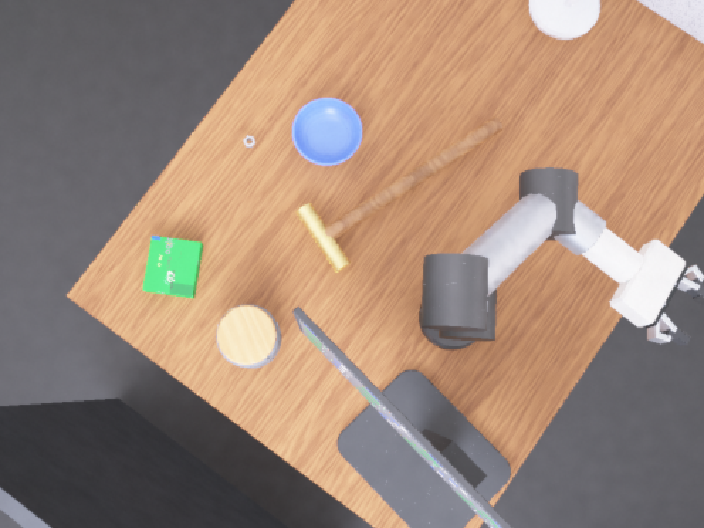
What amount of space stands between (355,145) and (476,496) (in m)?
0.627

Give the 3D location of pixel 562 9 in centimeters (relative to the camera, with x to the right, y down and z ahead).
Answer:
(33.1, -40.2, 135.0)

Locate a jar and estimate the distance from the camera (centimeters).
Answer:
(249,337), 117.4 centimeters

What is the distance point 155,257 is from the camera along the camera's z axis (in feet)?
4.142

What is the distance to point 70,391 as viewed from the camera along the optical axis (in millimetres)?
2169

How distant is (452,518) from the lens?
4.076 ft

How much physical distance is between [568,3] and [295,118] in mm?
465

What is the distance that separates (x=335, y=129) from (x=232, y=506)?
3.221 ft

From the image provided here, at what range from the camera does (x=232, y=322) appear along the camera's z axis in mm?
1176

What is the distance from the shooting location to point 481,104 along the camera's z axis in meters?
1.342

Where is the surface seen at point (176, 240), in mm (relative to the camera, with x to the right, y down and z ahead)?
(-264, -35, 1267)

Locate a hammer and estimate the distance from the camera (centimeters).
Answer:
(388, 195), 129.0 centimeters

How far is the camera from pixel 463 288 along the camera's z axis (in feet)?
3.074

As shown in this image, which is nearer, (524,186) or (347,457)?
(524,186)

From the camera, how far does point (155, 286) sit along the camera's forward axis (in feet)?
4.122

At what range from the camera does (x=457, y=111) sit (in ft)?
4.394

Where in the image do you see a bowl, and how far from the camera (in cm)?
[327,131], 132.3 cm

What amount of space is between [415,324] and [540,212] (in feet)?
1.024

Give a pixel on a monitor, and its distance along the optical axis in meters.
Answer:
[422, 484], 1.248 meters
